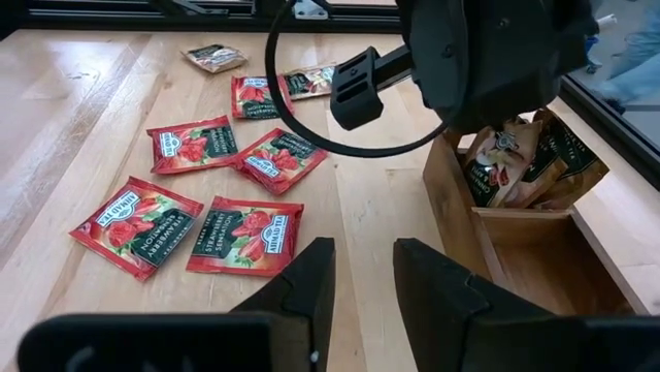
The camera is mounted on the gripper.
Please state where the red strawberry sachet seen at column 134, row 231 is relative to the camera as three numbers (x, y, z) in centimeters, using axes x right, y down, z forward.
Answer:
(-14.1, 3.2, 23.7)
